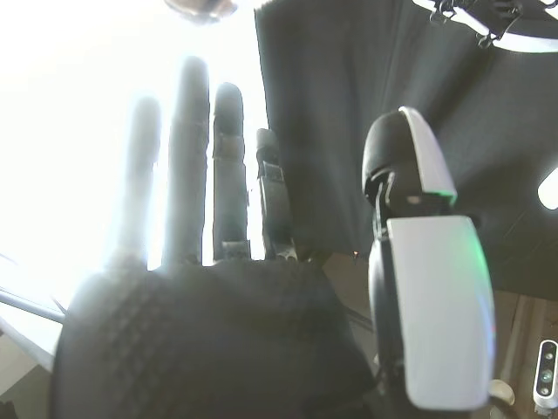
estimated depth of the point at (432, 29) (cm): 62
